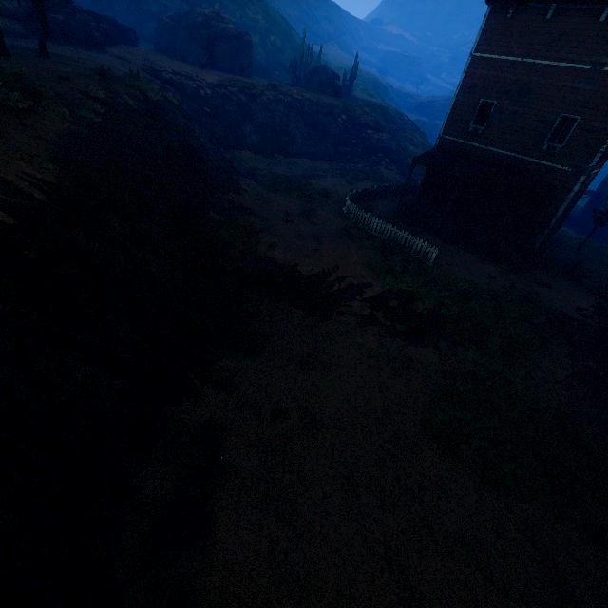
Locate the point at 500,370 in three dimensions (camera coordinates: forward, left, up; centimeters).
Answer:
(1281, -827, -278)

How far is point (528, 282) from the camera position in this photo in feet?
51.6

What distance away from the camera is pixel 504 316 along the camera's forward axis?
14430 mm

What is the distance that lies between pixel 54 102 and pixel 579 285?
25642 mm

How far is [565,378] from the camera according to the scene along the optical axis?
12820mm

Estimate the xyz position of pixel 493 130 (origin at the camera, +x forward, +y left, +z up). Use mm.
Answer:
(17109, -10667, 9758)

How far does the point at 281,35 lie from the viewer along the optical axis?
181 ft

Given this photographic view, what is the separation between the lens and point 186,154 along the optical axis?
15.7 metres

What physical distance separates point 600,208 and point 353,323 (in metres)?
39.6

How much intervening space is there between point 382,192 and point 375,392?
19.3 m

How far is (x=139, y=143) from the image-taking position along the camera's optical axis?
12945 millimetres

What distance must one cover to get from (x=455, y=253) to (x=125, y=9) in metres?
60.0

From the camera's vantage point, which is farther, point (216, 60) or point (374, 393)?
point (216, 60)

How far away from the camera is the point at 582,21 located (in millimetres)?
13648

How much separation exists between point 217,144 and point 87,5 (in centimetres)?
4221

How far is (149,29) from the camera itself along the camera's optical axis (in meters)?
45.2

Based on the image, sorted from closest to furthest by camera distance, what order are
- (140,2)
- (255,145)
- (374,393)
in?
(374,393) → (255,145) → (140,2)

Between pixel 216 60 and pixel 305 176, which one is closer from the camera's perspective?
pixel 305 176

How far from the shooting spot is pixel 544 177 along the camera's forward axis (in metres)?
16.2

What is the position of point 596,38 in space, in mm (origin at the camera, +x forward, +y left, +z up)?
(13547, -13018, 11832)

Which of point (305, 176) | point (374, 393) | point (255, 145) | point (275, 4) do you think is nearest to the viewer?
point (374, 393)

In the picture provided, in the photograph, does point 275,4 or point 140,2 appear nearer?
point 140,2

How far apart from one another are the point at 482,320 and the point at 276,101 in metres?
29.1
